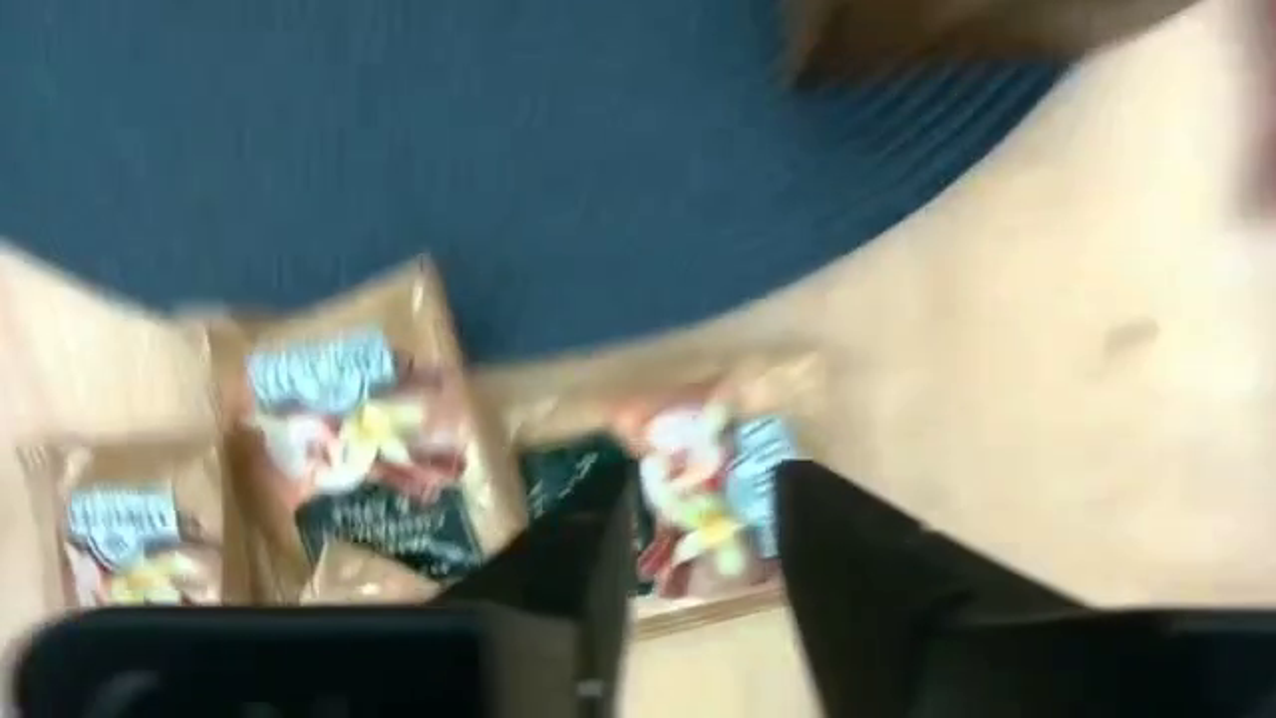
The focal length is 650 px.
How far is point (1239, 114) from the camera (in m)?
0.151
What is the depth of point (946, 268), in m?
0.155
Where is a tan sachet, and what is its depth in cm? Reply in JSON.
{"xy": [373, 467], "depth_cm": 15.3}
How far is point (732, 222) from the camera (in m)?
0.154
